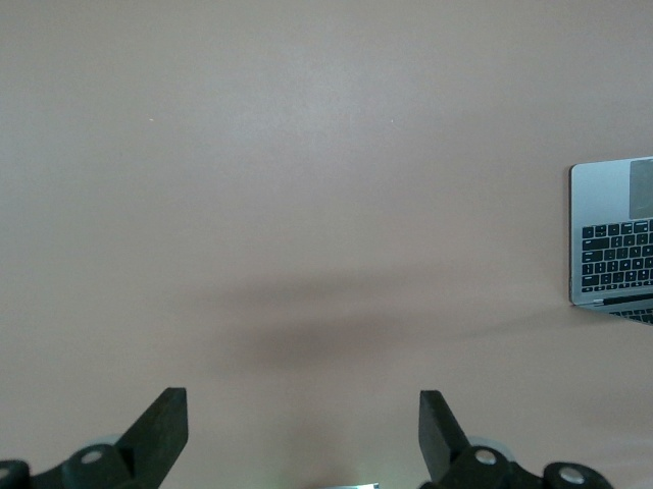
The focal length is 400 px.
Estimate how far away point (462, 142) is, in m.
0.552
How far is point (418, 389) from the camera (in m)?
0.613
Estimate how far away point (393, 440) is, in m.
0.626
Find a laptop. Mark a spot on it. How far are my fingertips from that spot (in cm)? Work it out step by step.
Where the fingertips would meet: at (304, 398), depth ≈ 16.4 cm
Laptop: at (610, 193), depth ≈ 56.5 cm
Ahead = object depth − fingertip depth = 56.5 − 16.4 = 40.1 cm
Right of the fingertips ≈ 41.6 cm
Down from the fingertips ≈ -14.3 cm
Distance = √(ahead² + right² + down²) = √(40.1² + 41.6² + (-14.3)²) = 59.5 cm
